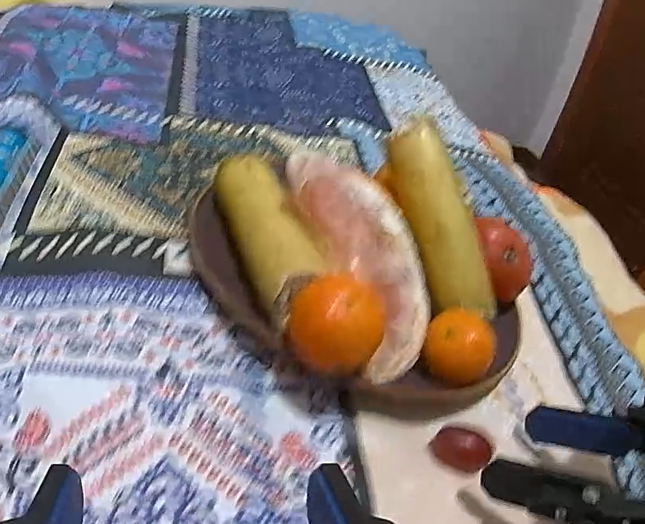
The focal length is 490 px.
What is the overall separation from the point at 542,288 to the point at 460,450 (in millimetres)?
189

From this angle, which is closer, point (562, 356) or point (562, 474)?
point (562, 474)

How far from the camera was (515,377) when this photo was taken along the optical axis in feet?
0.862

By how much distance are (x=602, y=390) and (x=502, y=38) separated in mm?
1832

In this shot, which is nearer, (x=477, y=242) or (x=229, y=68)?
(x=477, y=242)

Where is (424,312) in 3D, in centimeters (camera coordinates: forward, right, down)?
(22.3, 4.7, 2.2)

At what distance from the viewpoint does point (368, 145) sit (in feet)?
1.442

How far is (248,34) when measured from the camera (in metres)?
0.549

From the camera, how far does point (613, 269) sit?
0.417m

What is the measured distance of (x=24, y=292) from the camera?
197mm

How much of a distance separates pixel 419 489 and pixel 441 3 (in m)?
1.710

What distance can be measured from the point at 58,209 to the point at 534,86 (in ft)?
7.285

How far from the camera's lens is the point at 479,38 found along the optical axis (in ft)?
5.542

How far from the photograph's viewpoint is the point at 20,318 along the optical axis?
186 millimetres

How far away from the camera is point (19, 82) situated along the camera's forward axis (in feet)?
0.999

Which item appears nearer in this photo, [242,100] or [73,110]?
[73,110]

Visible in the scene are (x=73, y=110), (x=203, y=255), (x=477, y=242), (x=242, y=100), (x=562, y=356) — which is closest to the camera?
(x=203, y=255)

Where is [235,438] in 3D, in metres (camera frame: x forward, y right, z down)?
(0.178, -0.032, 0.067)

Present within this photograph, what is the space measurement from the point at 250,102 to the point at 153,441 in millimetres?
350

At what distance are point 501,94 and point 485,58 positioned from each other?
0.226 meters

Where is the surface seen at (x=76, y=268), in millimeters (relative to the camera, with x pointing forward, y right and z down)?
(216, -117, 1)

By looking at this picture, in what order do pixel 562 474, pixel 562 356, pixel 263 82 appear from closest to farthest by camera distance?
pixel 562 474, pixel 562 356, pixel 263 82

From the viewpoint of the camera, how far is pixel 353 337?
0.589 ft
